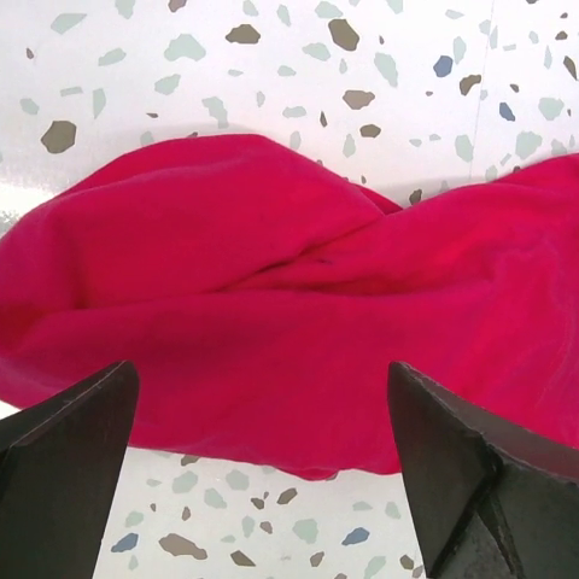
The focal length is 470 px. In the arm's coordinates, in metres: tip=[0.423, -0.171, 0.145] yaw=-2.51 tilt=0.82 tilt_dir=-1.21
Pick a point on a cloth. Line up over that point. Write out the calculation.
Cloth: at (261, 284)
Going straight down, the gripper lands at: (227, 340)
Offset right in the image ≈ 0.020 m
Offset up in the image ≈ 0.024 m
Image right, in the arm's axes = (cos(yaw), sin(yaw)) = (cos(-2.51), sin(-2.51)) = (-0.807, -0.590)
Image up, in the arm's axes = (-sin(yaw), cos(yaw)) = (0.590, -0.807)
Move = offset right × image right + offset up × image up = 0.020 × (-0.807, -0.590) + 0.024 × (0.590, -0.807) = (-0.002, -0.031) m
New position = tip + move = (0.423, -0.171) + (-0.002, -0.031) = (0.421, -0.202) m
Length of the move = √((-0.002)² + (-0.031)²) = 0.031 m
Already lined up (within 0.02 m)? 0.031 ≥ 0.02, so no
